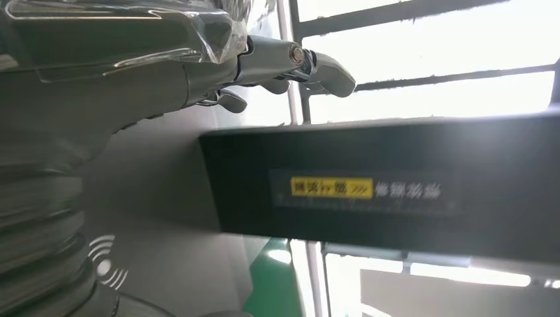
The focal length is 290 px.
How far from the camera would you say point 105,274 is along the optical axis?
21.3cm

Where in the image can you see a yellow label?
(330, 188)
